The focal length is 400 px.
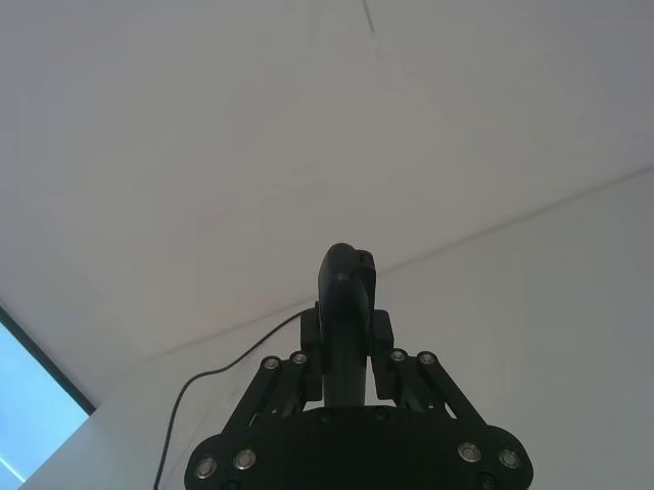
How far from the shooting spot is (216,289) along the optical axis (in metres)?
0.688

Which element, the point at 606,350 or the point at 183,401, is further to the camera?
the point at 183,401

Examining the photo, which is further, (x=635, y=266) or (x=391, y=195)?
(x=391, y=195)

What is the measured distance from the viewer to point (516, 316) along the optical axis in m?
0.352

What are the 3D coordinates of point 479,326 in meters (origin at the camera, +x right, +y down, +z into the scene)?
(0.138, 0.074, 0.366)

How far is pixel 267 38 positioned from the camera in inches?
19.82

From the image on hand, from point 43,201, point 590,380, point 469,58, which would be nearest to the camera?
point 590,380

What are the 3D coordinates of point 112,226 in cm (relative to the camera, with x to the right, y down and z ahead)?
(-35.8, -3.1, 66.1)

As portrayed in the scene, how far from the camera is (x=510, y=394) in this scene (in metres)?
0.290

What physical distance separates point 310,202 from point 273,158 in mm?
81

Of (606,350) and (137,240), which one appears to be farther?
(137,240)

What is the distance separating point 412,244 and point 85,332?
2.145ft

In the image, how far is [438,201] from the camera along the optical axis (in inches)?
22.07

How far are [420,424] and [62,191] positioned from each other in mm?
716

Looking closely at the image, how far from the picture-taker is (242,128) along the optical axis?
554mm

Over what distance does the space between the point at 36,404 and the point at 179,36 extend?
2.973 feet

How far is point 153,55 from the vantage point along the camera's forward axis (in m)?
0.532

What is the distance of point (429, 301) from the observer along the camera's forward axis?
439mm

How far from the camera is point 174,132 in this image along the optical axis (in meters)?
0.578

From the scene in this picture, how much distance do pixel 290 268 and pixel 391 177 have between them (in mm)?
219

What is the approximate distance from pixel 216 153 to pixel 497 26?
39.4 cm

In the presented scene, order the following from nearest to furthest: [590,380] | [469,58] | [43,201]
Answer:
[590,380], [469,58], [43,201]

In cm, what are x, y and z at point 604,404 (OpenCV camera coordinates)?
(17.4, 10.1, 25.1)
